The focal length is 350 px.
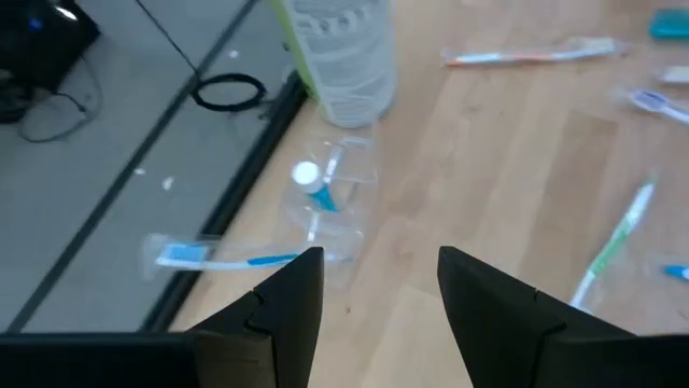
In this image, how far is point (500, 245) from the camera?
0.342 m

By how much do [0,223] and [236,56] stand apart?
1.334 meters

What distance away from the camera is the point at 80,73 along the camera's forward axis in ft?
6.162

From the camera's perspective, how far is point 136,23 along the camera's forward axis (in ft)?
6.436

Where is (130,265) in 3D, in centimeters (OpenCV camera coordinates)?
(-86.9, 27.5, 138.8)

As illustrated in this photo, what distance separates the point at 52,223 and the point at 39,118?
663 millimetres

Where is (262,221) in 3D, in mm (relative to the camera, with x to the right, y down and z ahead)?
(-97, 28, 399)

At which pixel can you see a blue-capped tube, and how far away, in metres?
(310,180), 0.301 metres

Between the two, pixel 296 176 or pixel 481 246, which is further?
pixel 481 246

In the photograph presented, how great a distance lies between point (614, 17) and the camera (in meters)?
0.418

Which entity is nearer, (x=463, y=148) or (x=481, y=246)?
(x=481, y=246)

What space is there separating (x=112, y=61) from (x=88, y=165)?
0.635 meters

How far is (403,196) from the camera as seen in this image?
380 millimetres

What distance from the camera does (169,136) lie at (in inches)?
62.56

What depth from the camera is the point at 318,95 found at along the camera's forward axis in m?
0.381

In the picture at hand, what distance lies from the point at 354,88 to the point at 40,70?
2234mm

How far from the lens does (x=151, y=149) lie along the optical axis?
1584 millimetres

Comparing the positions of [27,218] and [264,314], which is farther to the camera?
[27,218]
